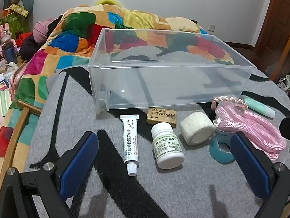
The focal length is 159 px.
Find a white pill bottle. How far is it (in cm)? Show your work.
Position in the image: (167, 144)
Endpoints: (153, 148), (180, 142)
Size in the image = sqrt((180 - 153)^2 + (148 - 142)^2) = 28 px
Real size: about 2.9 cm
Depth = focal length * real size / size in the image = 159 * 2.9 / 28 = 16.5 cm
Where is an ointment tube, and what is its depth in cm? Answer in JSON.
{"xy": [130, 143], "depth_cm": 16.9}
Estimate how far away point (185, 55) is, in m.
0.366
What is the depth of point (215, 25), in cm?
195.6
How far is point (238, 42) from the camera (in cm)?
224.3
